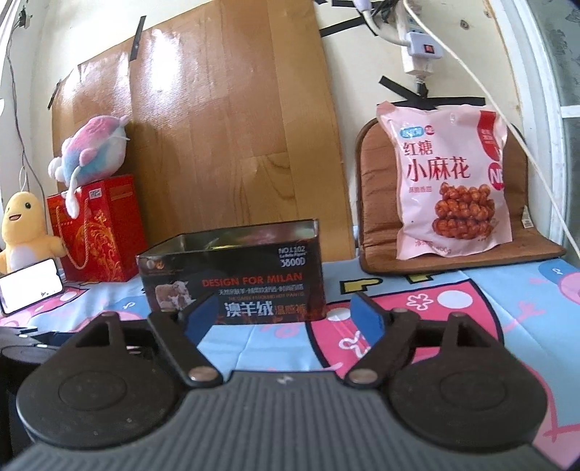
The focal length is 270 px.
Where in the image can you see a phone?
[28, 284]

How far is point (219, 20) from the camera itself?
15.03 inches

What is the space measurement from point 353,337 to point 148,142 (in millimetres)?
503

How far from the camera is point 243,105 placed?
420 mm

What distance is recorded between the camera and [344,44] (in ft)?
1.246

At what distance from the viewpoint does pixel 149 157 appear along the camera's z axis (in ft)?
1.586

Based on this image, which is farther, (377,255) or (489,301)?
(377,255)

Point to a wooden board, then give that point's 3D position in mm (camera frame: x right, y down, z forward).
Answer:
(225, 126), at (-102, -186, 438)

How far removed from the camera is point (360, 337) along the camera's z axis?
0.214 metres

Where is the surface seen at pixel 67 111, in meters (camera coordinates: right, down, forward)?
(-0.564, -0.320, 0.483)

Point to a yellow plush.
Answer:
(21, 228)

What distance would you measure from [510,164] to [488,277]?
0.269m

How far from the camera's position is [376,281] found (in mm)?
320

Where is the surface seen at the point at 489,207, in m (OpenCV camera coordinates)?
(0.294, -0.037, 0.305)

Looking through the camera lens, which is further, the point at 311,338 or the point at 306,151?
the point at 306,151

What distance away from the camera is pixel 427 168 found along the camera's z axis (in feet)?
1.054

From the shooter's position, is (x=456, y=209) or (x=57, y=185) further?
(x=57, y=185)

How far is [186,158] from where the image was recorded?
470mm

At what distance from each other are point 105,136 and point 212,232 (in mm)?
283

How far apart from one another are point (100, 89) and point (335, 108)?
533mm
